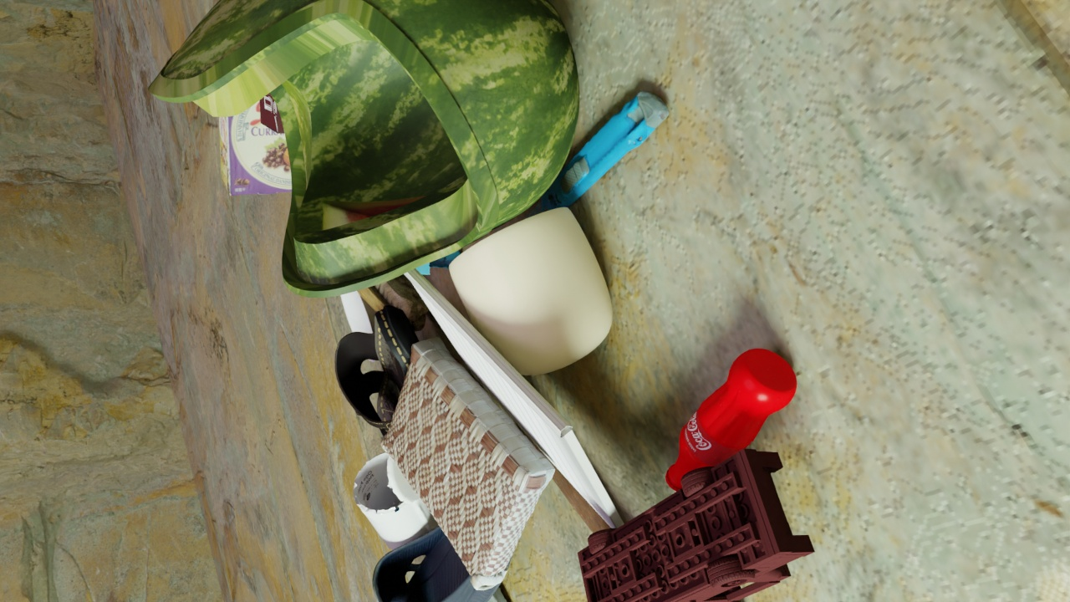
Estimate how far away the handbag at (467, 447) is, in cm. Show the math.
Opposite edges: (432, 339), (480, 588)
Physical span ≈ 21.1 cm
Span in pixels = √((480 − 432)² + (588 − 339)²) = 254 px
Focal length ≈ 770 px
Distance = focal length × physical span / span in pixels = 770 × 21.1 / 254 = 64.0 cm
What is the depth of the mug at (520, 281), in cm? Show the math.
Opposite edges: (505, 226), (573, 363)
Physical span ≈ 11.0 cm
Span in pixels = √((573 − 505)² + (363 − 226)²) = 153 px
Distance = focal length × physical span / span in pixels = 770 × 11.0 / 153 = 55.4 cm
